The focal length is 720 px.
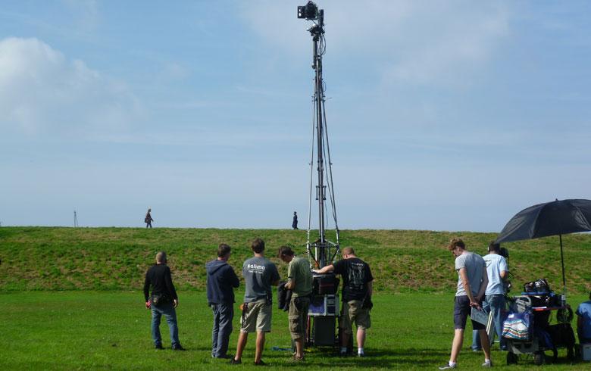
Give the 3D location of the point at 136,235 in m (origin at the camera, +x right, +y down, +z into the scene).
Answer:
(-9.99, 3.17, 45.31)

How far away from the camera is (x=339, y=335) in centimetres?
1321

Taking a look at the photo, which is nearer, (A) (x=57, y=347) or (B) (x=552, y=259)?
(A) (x=57, y=347)

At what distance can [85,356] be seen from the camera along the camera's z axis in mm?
12828

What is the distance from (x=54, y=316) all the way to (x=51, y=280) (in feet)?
48.9

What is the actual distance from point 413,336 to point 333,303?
3.89m

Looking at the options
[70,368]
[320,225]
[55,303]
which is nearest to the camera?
[70,368]

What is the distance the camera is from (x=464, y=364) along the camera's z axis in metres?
11.9

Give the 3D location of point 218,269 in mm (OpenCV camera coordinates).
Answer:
(-1339, 1471, 12539)

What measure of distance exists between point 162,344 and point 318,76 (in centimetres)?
627

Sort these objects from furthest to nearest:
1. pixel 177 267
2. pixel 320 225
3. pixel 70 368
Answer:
pixel 177 267, pixel 320 225, pixel 70 368

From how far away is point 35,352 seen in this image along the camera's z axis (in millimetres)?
13406

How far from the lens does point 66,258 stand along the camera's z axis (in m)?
38.8

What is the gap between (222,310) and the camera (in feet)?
41.1

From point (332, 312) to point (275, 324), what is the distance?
6124 millimetres

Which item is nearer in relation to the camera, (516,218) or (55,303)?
(516,218)

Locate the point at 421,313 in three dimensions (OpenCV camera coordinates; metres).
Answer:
(4.04, 4.09, 23.06)

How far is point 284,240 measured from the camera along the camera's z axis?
44.9 metres

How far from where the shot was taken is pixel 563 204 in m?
12.7

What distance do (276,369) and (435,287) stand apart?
25.6 meters

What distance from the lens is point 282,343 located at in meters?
15.0

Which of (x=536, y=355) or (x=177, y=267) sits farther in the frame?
(x=177, y=267)

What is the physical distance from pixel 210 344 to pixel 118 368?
336 cm
